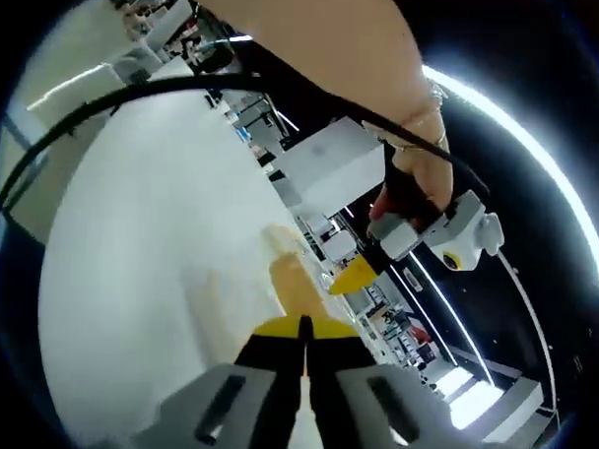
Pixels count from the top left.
### What distance separates the surface at (x=133, y=282) from the camera, in millimeters?
87 mm.

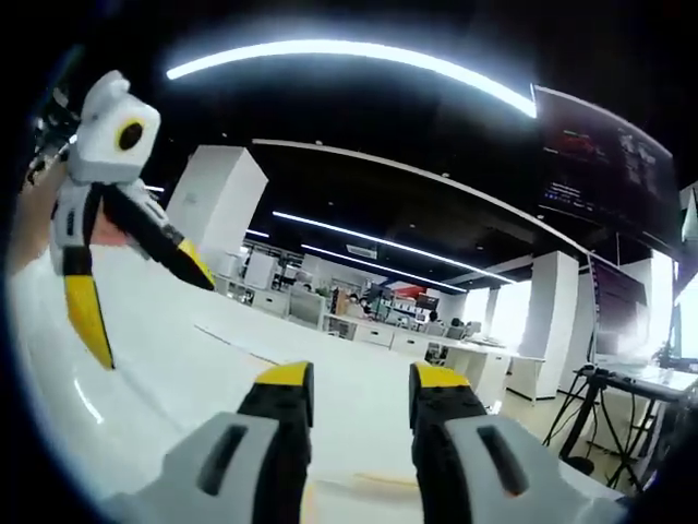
### What distance separates the surface at (x=498, y=119) from the camera, in millimeters?
1689 mm.

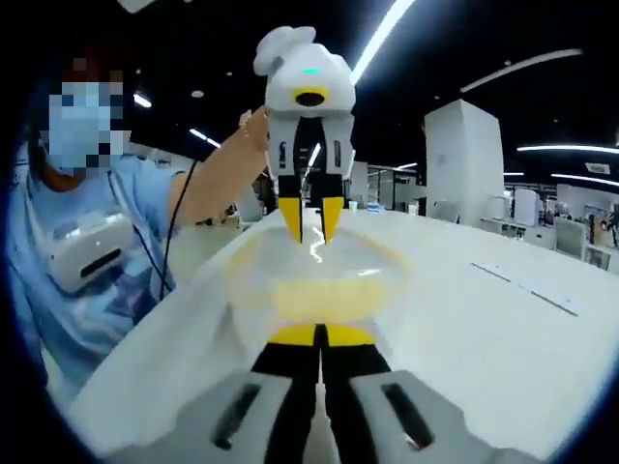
### What distance separates the surface at (x=272, y=332) from the camera, in millimeters?
174 mm.

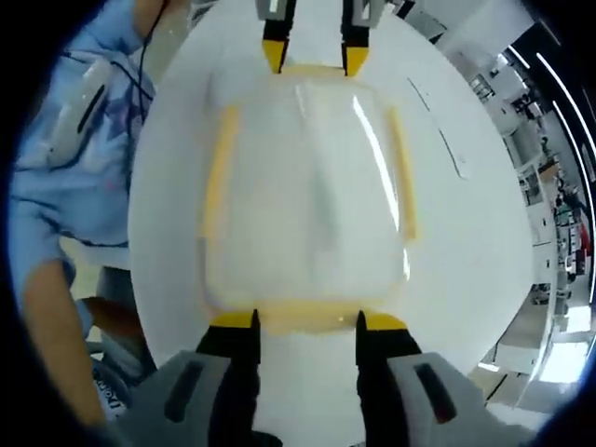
### What distance separates the surface at (x=162, y=101) from the camera, in millimeters?
208 mm.

